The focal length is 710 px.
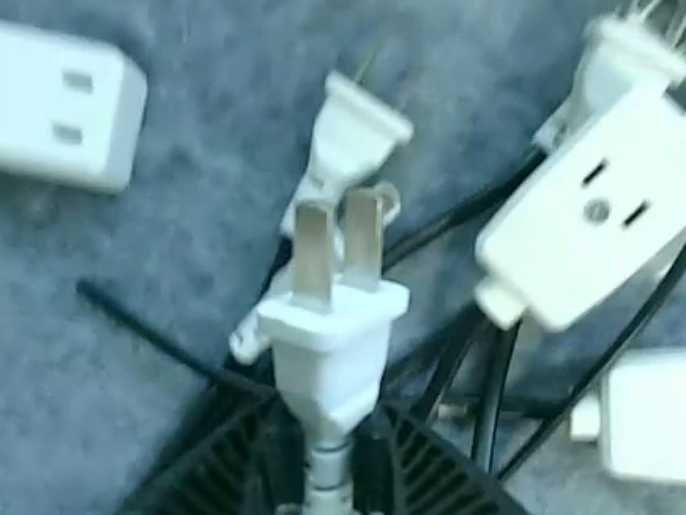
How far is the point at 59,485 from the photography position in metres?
0.18

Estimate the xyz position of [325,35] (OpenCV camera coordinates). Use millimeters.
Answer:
(-4, -55, 181)

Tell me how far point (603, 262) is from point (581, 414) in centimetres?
4.2

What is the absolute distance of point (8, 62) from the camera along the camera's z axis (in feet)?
0.53

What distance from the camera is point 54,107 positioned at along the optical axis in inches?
6.40

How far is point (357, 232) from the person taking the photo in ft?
0.37

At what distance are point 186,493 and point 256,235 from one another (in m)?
0.09

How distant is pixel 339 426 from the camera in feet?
0.37

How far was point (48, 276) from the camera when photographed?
17.9 centimetres

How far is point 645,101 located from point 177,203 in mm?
110

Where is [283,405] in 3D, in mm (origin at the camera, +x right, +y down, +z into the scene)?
(-10, 25, 118)

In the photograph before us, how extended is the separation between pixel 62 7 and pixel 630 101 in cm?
13.6

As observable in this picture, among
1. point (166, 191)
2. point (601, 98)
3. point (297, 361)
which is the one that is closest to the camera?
point (297, 361)

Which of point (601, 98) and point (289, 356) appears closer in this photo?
point (289, 356)

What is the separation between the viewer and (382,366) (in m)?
0.12

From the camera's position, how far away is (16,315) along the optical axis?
7.03 inches

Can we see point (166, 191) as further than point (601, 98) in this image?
Yes
